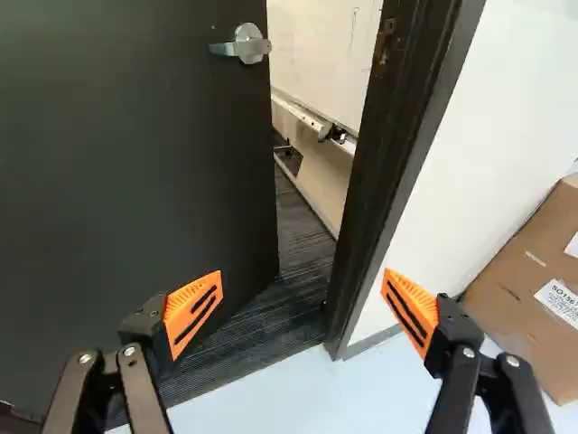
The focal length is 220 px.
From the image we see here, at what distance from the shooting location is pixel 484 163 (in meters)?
0.43

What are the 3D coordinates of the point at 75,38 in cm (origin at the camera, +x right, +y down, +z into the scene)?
(-34.4, -29.3, 31.8)

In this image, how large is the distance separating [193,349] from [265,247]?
52.3 centimetres

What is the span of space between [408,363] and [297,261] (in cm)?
70.8

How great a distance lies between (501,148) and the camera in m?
0.42

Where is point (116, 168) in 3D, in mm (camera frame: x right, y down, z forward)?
(-371, -118, 440)

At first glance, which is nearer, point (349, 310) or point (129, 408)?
point (129, 408)

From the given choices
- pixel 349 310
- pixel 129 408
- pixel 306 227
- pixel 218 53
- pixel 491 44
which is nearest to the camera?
pixel 129 408

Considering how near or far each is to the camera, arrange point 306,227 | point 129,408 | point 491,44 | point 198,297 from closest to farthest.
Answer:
point 129,408 < point 198,297 < point 491,44 < point 306,227

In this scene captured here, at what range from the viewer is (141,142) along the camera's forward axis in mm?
453

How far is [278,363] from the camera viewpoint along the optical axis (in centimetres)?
87.2

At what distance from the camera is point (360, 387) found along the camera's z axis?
2.654 feet

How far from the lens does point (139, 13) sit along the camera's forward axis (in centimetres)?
35.9

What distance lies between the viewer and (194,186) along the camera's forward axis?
1.944ft

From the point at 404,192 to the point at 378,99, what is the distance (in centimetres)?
15.6

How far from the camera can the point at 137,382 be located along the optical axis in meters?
0.09

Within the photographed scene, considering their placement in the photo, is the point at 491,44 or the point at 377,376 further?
the point at 377,376

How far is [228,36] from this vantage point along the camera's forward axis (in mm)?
482

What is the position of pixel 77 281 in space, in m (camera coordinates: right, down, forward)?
(-0.499, 0.127, 0.480)

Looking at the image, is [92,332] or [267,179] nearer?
[92,332]

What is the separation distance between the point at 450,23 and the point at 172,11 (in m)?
0.47

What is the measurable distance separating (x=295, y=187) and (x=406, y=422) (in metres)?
1.62

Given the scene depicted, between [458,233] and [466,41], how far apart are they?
0.47m
